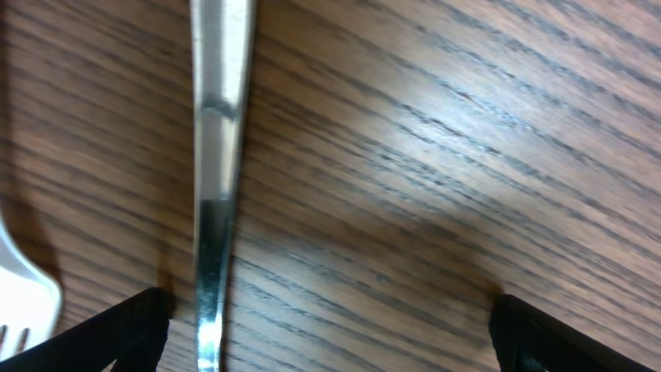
Right now, the white plastic utensil @ [31, 293] is 9 cm from the gripper tips.
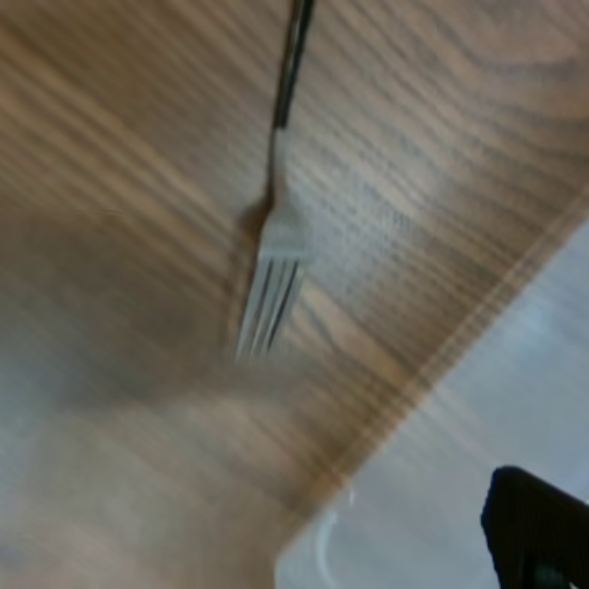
Right now, the metal fork @ [283, 254] is 11 cm from the gripper tips.
